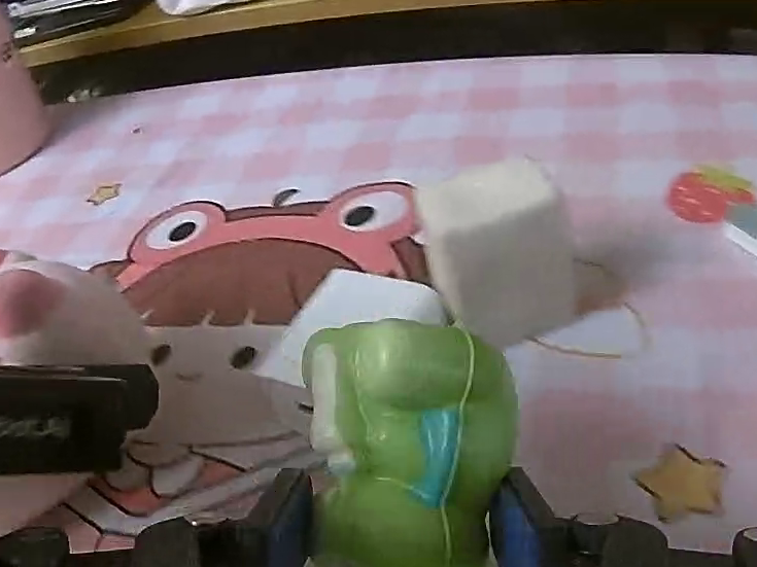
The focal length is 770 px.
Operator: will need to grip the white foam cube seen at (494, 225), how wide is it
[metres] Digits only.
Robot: 0.045
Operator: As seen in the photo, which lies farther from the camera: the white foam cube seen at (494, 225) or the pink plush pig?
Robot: white foam cube
